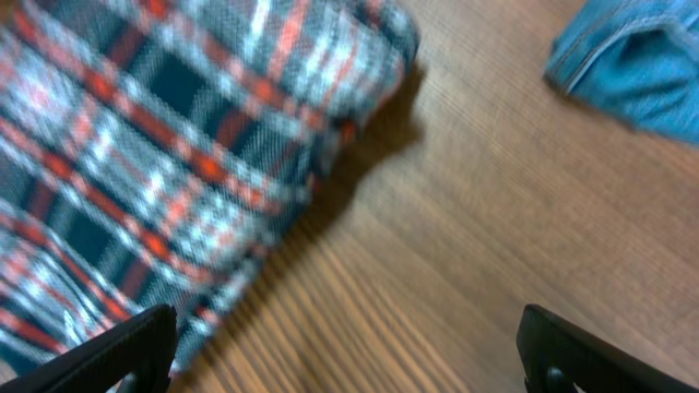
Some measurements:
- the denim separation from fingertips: 13.8 centimeters.
